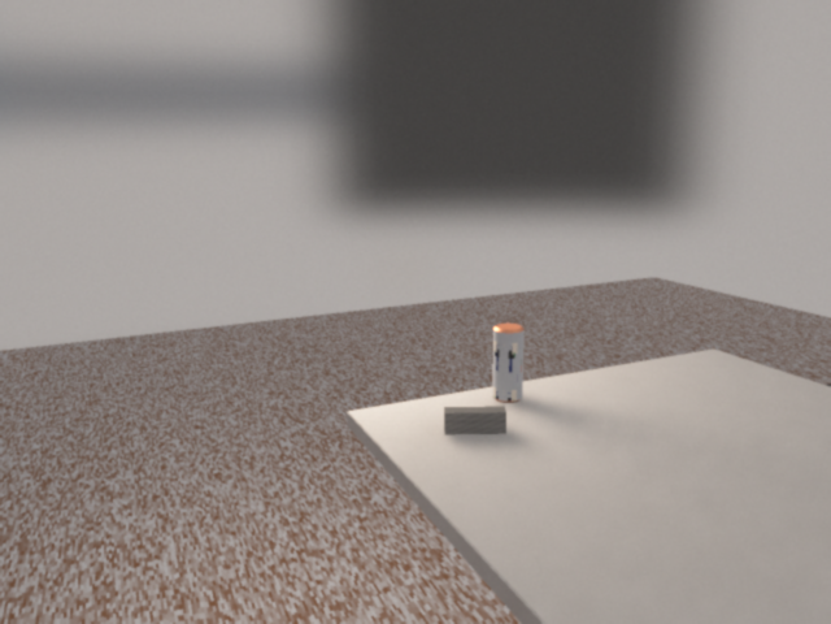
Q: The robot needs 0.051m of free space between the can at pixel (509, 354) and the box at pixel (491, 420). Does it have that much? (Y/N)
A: Y
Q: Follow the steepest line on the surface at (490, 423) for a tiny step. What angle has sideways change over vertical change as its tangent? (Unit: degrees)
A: 0°
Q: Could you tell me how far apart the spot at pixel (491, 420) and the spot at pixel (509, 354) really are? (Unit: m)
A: 0.154m
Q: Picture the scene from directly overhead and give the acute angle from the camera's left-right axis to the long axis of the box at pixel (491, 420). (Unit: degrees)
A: 0°
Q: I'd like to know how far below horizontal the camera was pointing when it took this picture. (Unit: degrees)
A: 13°
